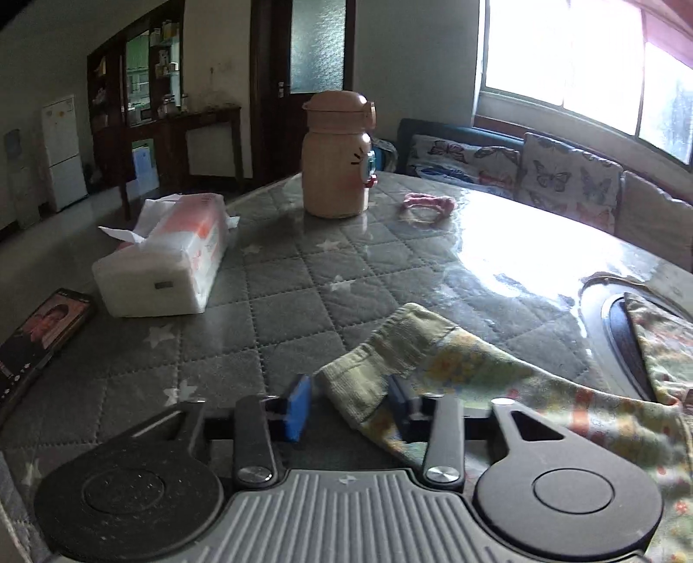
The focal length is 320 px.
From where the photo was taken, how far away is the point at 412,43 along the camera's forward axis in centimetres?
140.3

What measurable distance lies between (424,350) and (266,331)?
4.04 inches

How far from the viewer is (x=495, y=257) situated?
31.1 cm

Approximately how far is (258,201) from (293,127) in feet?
7.249

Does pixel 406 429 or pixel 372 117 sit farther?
pixel 372 117

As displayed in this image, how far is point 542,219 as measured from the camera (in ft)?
1.428

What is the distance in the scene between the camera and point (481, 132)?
1.480 m

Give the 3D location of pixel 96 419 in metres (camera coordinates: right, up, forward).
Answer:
(-0.150, -0.069, 0.137)

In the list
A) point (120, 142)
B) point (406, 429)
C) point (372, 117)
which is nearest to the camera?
point (406, 429)

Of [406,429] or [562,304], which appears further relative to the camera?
[562,304]

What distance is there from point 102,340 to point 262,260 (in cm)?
15.8

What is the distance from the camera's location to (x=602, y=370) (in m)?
0.183

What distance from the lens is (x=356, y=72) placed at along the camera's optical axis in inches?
64.28

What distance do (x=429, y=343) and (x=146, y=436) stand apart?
15.5 centimetres

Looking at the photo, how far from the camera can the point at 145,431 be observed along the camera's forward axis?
0.069 metres

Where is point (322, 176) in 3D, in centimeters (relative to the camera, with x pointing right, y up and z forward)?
(-3.1, 14.2, 33.8)

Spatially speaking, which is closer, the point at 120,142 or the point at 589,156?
the point at 589,156

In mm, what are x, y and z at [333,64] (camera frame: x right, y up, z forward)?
(-124, 1783, 1913)

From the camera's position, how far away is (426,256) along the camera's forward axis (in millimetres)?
302

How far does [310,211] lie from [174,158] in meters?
2.677

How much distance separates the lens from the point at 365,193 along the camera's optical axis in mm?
369

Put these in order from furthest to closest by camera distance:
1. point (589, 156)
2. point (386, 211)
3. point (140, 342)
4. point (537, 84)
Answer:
point (537, 84) > point (589, 156) > point (386, 211) > point (140, 342)

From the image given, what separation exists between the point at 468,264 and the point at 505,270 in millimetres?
40
